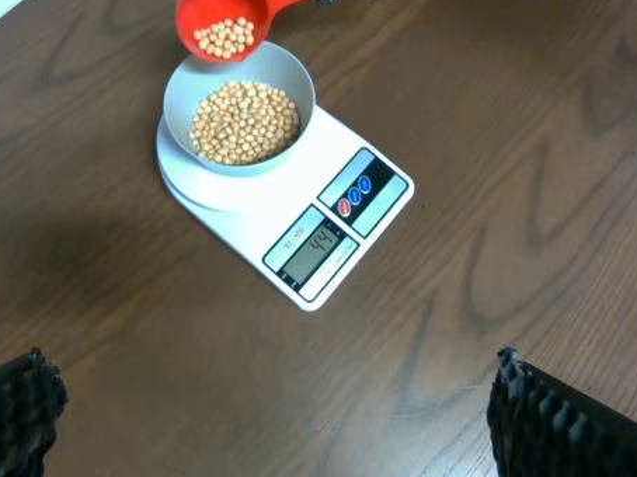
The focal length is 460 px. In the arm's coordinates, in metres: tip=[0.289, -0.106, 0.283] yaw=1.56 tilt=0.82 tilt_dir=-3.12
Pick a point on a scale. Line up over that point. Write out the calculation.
Scale: pixel (263, 218)
Going straight down, the gripper lands at: (285, 394)
Offset right in the image ≈ -0.021 m
Offset up in the image ≈ 0.144 m
Image right, in the arm's axes = (cos(yaw), sin(yaw)) = (cos(1.56), sin(1.56)) = (0.011, 1.000)
Image up, in the arm's axes = (-sin(yaw), cos(yaw)) = (-1.000, 0.011)
Move = offset right × image right + offset up × image up = -0.021 × (0.011, 1.000) + 0.144 × (-1.000, 0.011) = (-0.144, -0.019) m
Target = tip + move = (0.289, -0.106) + (-0.144, -0.019) = (0.145, -0.125) m
Length of the move = √((-0.144)² + (-0.019)²) = 0.145 m
Lined up to begin with (within 0.02 m)? 0.145 ≥ 0.02, so no
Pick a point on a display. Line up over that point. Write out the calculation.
Display: pixel (314, 246)
Going straight down, the gripper lands at: (285, 394)
Offset right in the image ≈ 0.025 m
Offset up in the image ≈ 0.120 m
Image right, in the arm's axes = (cos(yaw), sin(yaw)) = (cos(1.56), sin(1.56)) = (0.011, 1.000)
Image up, in the arm's axes = (-sin(yaw), cos(yaw)) = (-1.000, 0.011)
Move = offset right × image right + offset up × image up = 0.025 × (0.011, 1.000) + 0.120 × (-1.000, 0.011) = (-0.120, 0.026) m
Target = tip + move = (0.289, -0.106) + (-0.120, 0.026) = (0.169, -0.080) m
Length of the move = √((-0.120)² + 0.026²) = 0.123 m
Lined up to begin with (within 0.02 m)? 0.123 ≥ 0.02, so no
